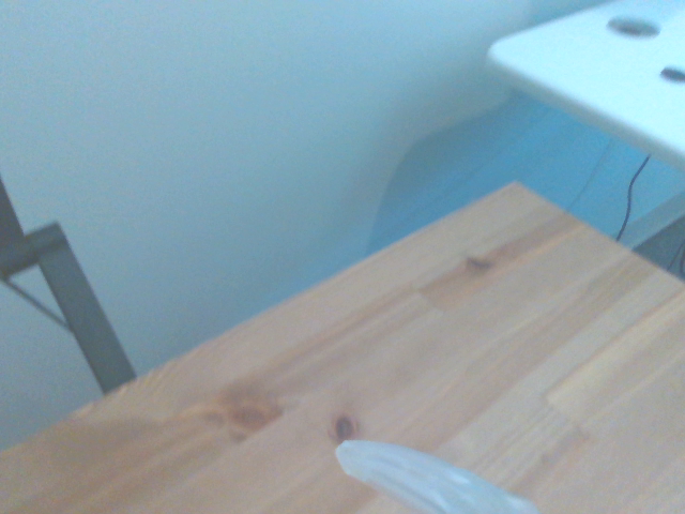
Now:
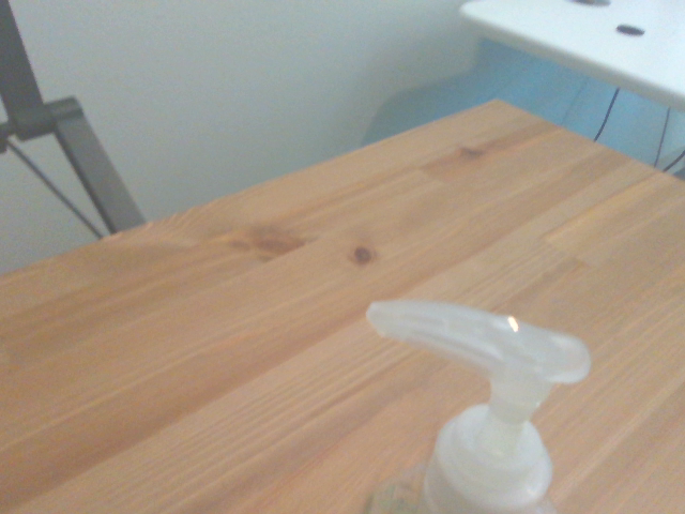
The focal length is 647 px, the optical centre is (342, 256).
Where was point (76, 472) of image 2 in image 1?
out of view
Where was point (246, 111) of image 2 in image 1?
[256, 190]
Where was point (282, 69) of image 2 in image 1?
[291, 146]
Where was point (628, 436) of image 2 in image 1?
out of view
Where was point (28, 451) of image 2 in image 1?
out of view
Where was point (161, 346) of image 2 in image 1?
out of view
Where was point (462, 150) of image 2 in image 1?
[466, 266]
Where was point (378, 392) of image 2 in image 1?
out of view
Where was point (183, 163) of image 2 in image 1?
[193, 245]
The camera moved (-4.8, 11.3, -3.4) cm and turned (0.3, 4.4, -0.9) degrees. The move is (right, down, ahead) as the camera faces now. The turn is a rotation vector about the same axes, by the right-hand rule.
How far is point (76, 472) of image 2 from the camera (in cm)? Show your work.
Same point in image 1: out of view, so can't triangulate
Depth by eye ≈ 31.8 cm
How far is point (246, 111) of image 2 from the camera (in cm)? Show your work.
Same point in image 1: (256, 190)
Lens distortion: small
Corrected for the turn = (256, 190) rotated by (-0.3, -4.4, 0.9) degrees = (206, 191)
Shift in y = 191 - 111 = 80 px
Pixels from centre = 191 - 256 = -65 px
Depth = (focal length * move down - pixels from centre * move ahead) / shift = (647 * 11.3 - (-65) * (-3.4)) / 80 = (7311.1 - 221) / 80 = 7090.1 / 80 = 88.6 cm
